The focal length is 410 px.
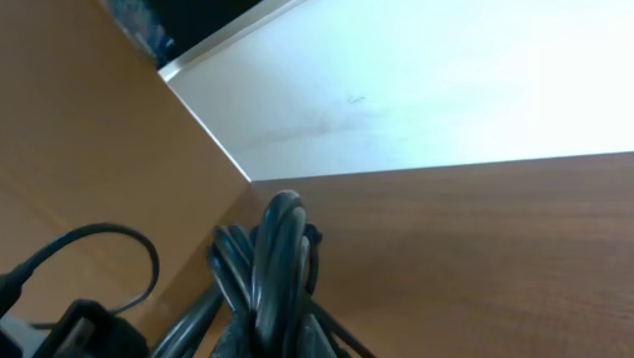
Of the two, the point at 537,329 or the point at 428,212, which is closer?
the point at 537,329

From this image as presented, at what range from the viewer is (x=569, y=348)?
42.3 centimetres

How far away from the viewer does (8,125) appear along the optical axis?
29.93 inches

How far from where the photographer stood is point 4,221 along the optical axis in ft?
2.449

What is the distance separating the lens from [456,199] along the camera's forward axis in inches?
26.34

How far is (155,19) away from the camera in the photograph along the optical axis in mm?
1019

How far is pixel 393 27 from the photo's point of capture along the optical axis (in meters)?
0.599

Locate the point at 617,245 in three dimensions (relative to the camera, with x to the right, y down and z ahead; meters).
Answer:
(0.332, 0.074, 0.476)

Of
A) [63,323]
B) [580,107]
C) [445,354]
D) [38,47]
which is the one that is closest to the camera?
[63,323]

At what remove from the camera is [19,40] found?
2.573ft

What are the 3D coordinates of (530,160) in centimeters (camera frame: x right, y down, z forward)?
(32.2, -2.7, 64.6)

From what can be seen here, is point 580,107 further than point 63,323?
Yes

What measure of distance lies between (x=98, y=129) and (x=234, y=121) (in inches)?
12.29

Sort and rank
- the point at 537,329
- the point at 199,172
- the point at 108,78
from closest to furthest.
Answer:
the point at 537,329
the point at 108,78
the point at 199,172

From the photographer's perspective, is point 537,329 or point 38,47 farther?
point 38,47

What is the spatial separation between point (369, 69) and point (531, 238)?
0.345 metres

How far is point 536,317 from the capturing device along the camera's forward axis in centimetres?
46.4

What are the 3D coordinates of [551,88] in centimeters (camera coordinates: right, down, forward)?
(30.1, -11.6, 55.1)

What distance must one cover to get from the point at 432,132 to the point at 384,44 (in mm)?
174

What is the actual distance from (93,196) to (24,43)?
0.341 metres

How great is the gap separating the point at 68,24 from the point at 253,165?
1.776 feet

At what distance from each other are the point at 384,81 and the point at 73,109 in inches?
26.05

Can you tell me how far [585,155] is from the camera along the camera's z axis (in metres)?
0.594
